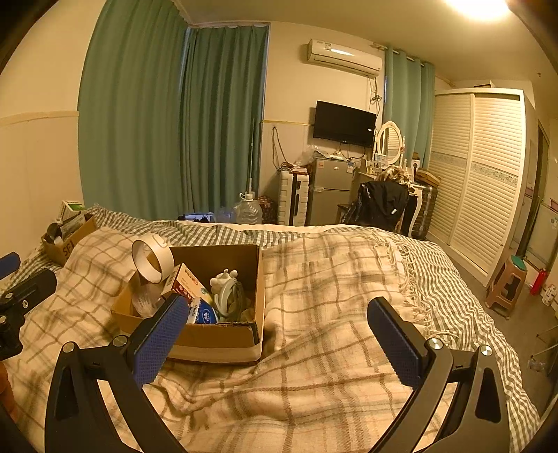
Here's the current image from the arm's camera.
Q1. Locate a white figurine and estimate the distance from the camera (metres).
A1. (223, 279), 0.4 m

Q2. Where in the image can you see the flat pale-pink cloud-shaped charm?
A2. There isn't a flat pale-pink cloud-shaped charm in this view.

